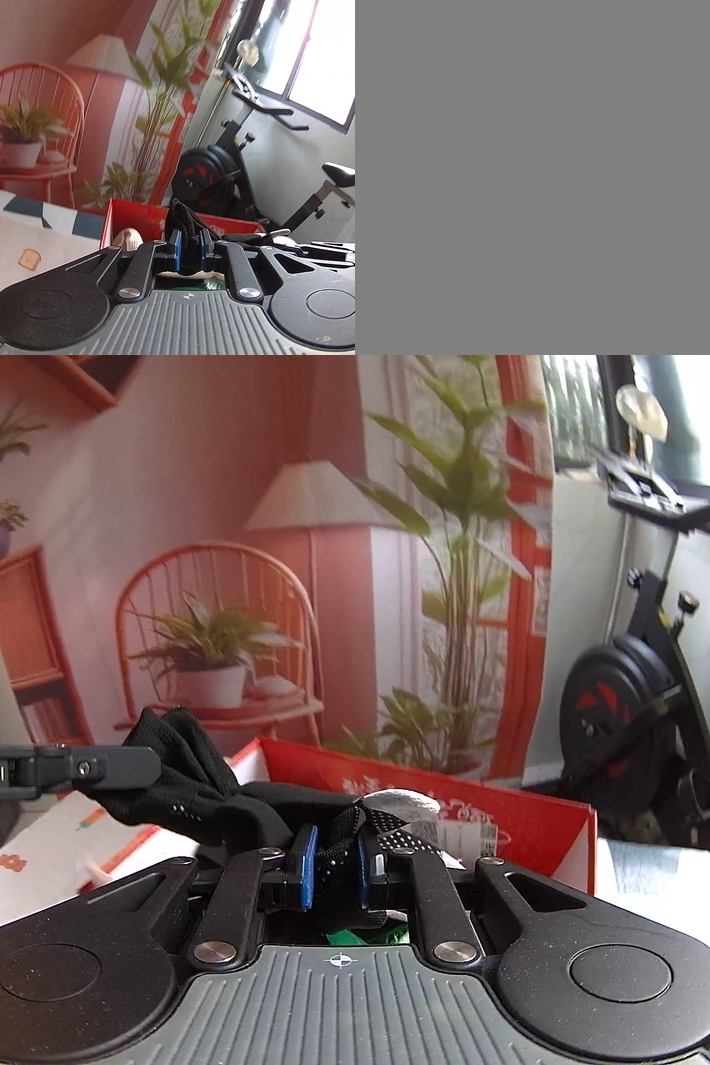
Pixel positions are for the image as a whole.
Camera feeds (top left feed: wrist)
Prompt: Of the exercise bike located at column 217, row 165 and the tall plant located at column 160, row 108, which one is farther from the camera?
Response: The exercise bike.

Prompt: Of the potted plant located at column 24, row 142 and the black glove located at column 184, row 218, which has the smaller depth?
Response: The black glove.

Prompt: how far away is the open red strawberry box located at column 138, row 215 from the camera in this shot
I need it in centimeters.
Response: Roughly 34.9 cm.

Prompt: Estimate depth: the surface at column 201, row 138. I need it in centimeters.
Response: Roughly 149.9 cm.

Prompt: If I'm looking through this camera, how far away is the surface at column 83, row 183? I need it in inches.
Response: Roughly 29.6 in.

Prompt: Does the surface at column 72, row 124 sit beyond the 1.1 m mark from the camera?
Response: No.

